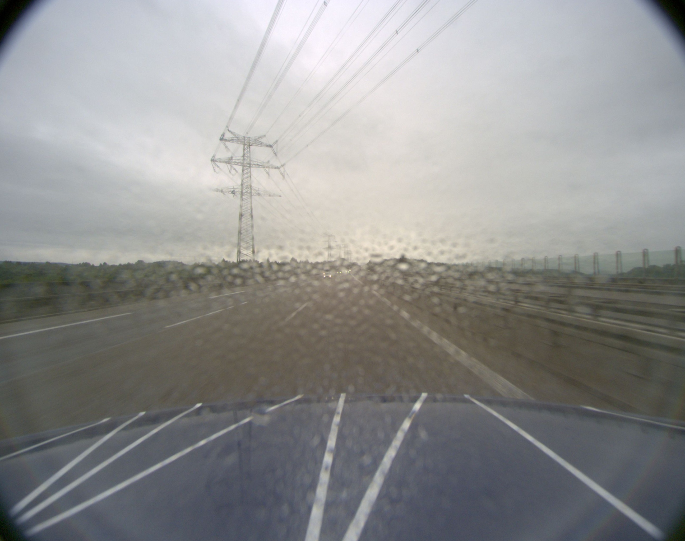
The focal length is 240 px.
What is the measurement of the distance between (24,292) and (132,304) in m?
4.14

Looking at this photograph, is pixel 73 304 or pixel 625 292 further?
pixel 625 292

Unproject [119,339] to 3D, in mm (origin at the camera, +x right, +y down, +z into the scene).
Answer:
(-6217, 1842, 6656)

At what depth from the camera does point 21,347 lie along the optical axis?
6185 mm

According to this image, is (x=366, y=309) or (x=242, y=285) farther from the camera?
(x=242, y=285)

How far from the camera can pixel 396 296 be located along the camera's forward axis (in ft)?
47.6

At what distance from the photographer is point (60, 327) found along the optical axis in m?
8.46

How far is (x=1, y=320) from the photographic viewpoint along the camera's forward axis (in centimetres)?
978

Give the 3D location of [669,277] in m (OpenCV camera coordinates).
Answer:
(25.54, 0.34, 18.85)

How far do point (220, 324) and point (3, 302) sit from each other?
1120cm

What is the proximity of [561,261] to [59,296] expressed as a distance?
43872mm

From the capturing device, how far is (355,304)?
468 inches

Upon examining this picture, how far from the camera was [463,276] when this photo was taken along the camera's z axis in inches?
1965

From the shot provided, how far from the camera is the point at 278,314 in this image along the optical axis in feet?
32.5

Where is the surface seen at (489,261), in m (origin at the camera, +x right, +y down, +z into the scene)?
(25.72, -2.15, 42.38)

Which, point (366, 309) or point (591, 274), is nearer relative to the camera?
point (366, 309)

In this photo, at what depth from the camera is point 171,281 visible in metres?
21.1

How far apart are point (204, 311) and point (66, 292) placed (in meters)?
9.10

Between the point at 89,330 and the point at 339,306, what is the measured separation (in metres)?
8.93

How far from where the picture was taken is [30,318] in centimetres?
1040

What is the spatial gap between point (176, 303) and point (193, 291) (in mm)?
8945

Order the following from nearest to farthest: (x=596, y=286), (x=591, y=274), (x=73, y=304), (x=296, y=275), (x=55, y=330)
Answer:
(x=55, y=330) < (x=73, y=304) < (x=596, y=286) < (x=591, y=274) < (x=296, y=275)

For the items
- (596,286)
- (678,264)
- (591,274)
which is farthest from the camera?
(591,274)
